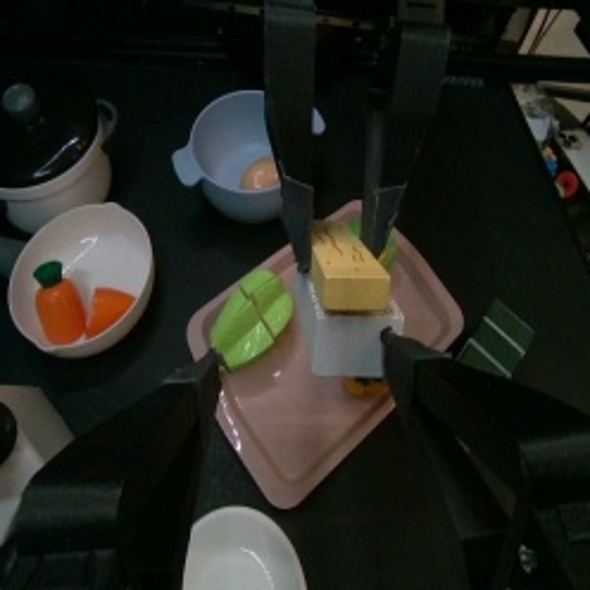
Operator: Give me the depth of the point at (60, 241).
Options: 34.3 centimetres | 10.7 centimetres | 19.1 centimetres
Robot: 34.3 centimetres
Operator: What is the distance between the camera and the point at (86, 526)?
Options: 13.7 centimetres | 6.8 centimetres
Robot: 6.8 centimetres
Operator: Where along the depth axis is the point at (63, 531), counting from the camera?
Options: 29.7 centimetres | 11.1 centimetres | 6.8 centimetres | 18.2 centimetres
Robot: 6.8 centimetres
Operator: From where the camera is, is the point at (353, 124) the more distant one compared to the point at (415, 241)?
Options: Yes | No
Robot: Yes
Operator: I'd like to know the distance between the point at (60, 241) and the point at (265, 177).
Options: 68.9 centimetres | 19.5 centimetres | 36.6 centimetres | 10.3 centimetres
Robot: 19.5 centimetres
